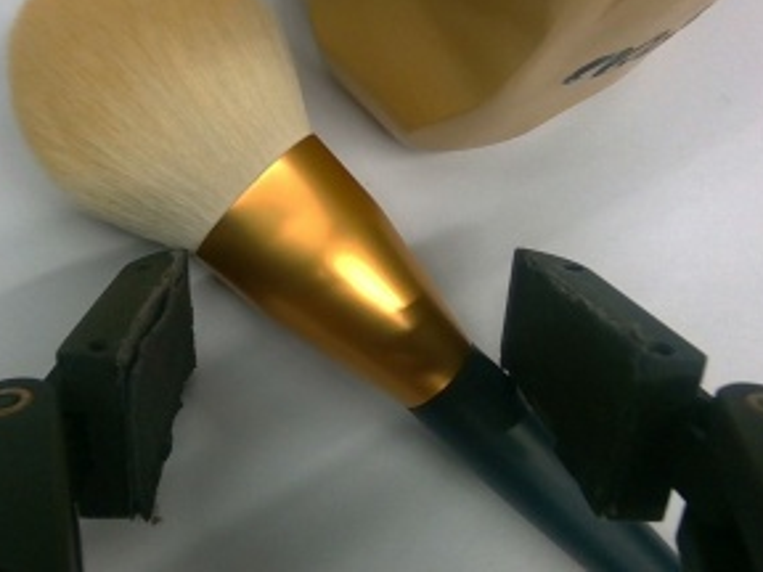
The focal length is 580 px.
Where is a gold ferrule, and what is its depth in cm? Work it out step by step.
Pixel: (305, 247)
Opposite edges: (302, 331), (398, 236)
Size in the image = √((398 − 302)² + (331 − 236)²) = 135 px
Actual size ≈ 2.4 cm
Depth = focal length × actual size ÷ size in the image = 580 × 2.4 ÷ 135 = 10.3 cm
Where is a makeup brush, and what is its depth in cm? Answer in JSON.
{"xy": [157, 96], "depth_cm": 8.9}
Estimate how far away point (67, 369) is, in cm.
6.4
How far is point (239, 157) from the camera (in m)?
0.092
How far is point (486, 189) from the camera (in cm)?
12.3
